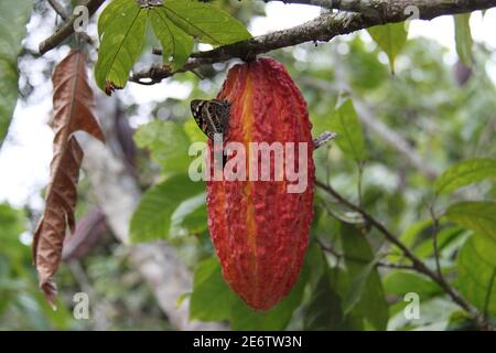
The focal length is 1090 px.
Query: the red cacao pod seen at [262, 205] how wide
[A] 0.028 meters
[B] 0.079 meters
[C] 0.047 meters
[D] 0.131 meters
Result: B
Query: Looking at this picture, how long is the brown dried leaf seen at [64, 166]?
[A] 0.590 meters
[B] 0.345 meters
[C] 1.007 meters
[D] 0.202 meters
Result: D
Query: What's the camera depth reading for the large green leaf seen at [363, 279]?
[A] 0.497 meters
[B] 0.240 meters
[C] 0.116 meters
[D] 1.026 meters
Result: D
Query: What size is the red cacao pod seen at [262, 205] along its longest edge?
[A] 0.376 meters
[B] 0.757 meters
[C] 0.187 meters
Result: C
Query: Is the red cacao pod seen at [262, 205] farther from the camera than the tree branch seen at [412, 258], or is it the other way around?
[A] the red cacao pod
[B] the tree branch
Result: B
